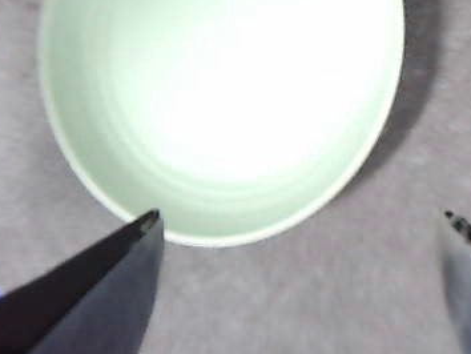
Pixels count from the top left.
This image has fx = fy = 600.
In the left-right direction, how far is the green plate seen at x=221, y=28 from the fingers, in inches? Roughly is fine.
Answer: left 2
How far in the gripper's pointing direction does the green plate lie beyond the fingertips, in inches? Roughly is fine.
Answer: 8
